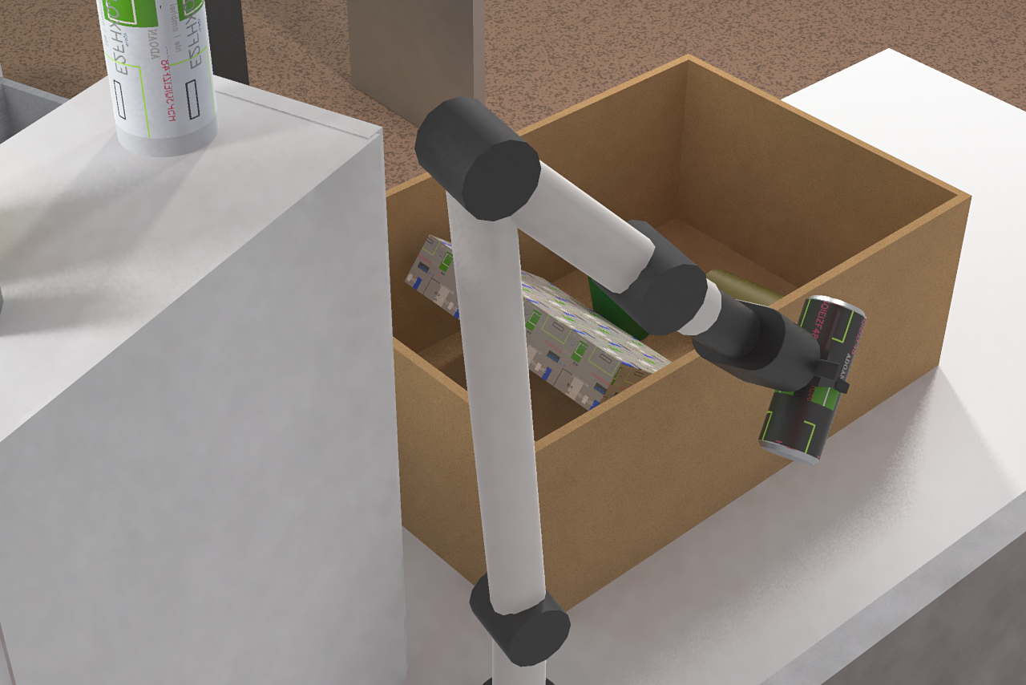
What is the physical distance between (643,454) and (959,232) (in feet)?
1.500

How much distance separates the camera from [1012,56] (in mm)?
4315

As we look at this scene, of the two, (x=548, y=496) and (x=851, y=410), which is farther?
(x=851, y=410)

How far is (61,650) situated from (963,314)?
4.031 ft

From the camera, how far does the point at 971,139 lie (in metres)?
2.274

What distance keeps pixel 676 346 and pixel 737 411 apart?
0.281m

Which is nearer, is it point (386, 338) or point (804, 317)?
point (386, 338)

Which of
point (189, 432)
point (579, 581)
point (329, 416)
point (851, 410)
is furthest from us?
point (851, 410)

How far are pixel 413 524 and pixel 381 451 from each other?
33.0cm

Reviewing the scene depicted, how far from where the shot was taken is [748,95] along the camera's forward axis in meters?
1.935

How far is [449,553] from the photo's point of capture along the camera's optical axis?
163.9 cm

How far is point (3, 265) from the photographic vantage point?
1072 mm

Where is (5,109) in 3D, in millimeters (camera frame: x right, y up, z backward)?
(-396, 181, -1347)

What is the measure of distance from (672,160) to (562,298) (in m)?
0.300

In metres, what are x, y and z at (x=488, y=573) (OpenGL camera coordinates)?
(-0.019, -0.182, -1.365)

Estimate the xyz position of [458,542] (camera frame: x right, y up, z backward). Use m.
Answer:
(-0.051, -0.187, -1.616)

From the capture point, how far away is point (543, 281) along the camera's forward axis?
1.912 m

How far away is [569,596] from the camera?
5.223 feet

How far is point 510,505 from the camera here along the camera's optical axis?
50.95 inches

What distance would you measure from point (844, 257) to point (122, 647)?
41.81 inches

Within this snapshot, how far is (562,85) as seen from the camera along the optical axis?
4.189m

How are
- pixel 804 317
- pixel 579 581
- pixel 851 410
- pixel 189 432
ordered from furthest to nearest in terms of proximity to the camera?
pixel 851 410 → pixel 579 581 → pixel 804 317 → pixel 189 432

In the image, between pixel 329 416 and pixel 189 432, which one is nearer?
pixel 189 432
